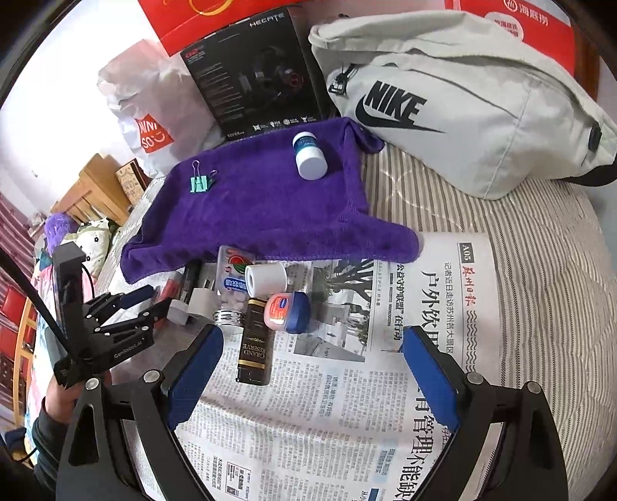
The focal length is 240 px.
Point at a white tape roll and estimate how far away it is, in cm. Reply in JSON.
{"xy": [266, 279], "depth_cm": 20.2}
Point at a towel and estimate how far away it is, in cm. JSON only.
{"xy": [258, 207], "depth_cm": 28.9}
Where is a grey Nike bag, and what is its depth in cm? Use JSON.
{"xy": [444, 86], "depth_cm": 16.0}
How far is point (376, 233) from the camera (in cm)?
19.2
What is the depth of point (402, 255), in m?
0.200
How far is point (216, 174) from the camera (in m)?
0.364
